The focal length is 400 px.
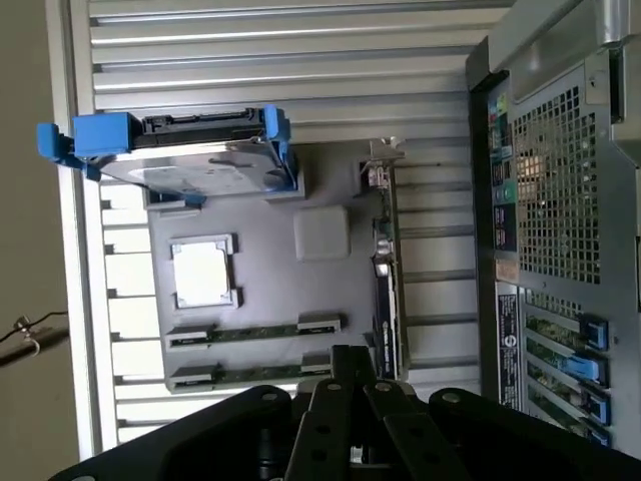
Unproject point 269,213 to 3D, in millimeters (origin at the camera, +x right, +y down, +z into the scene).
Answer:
(-43, -27, 343)

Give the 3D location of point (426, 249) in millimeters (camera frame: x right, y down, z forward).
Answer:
(94, 4, 351)

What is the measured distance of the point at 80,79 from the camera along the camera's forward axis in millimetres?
346

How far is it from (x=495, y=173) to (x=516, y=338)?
14.1cm

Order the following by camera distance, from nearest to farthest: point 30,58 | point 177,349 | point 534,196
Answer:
point 534,196 → point 177,349 → point 30,58

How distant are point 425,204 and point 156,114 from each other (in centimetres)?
25.3

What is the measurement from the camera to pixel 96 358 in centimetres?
35.5

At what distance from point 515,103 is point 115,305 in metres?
0.368

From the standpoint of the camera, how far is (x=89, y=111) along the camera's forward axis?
346 millimetres

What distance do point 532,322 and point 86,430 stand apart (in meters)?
0.397

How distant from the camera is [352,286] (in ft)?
1.127

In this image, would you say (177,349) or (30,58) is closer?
(177,349)

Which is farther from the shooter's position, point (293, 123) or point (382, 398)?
point (293, 123)

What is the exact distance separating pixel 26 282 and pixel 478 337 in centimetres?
132.1

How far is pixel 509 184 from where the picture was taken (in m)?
0.302

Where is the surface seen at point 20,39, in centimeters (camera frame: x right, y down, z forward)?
(-89.3, -61.2, 116.4)

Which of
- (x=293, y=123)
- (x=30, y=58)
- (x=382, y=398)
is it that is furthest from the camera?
(x=30, y=58)

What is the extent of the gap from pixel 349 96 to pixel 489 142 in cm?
12.6

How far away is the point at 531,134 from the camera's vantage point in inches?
10.54

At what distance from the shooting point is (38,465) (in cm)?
120.9

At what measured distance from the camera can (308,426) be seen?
86mm

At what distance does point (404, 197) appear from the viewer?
1.149 feet

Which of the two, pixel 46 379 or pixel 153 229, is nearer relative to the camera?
pixel 153 229
